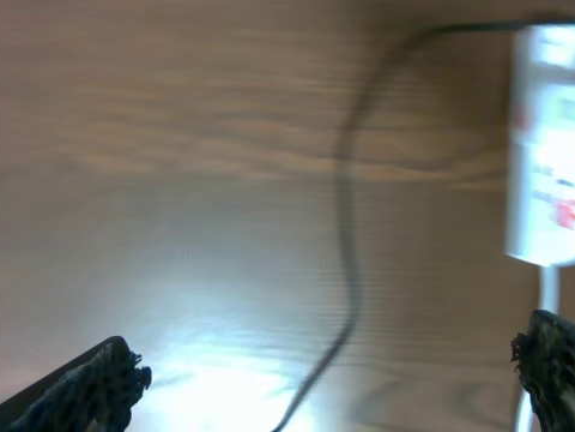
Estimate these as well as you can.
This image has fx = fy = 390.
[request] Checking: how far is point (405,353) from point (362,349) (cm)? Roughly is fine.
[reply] That's roughly 4 cm.
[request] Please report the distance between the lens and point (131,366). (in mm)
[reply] Its depth is about 98 mm.
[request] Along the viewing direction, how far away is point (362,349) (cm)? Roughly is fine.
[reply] Estimated at 35 cm.
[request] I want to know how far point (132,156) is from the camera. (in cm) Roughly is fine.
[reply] It's 34 cm away.
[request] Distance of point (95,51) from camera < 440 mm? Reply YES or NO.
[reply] YES
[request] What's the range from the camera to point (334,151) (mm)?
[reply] 342 mm, roughly.
